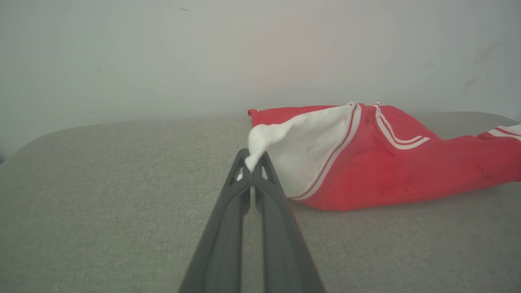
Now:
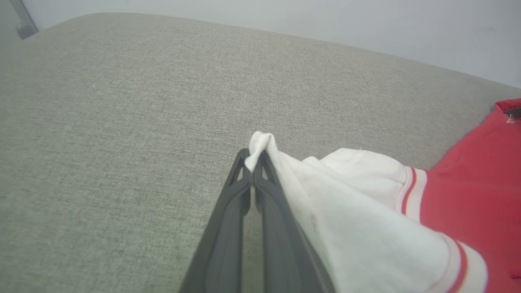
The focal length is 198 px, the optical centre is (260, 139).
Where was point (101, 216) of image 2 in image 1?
out of view
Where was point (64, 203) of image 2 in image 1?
out of view
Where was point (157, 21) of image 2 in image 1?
[115, 146]
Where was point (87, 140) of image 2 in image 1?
out of view
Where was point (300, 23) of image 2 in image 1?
[260, 96]
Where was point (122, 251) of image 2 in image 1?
out of view
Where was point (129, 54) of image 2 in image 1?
[89, 218]
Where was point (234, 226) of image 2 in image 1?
on the gripper
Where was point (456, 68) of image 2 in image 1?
[409, 102]
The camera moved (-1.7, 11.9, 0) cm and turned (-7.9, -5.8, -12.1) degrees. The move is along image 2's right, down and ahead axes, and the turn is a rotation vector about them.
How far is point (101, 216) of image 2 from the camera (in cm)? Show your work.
Match in image 1: out of view, so can't triangulate
Depth by eye ≈ 11.7 cm
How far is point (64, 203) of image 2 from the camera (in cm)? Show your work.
Match in image 1: out of view, so can't triangulate
Depth by eye ≈ 11.8 cm
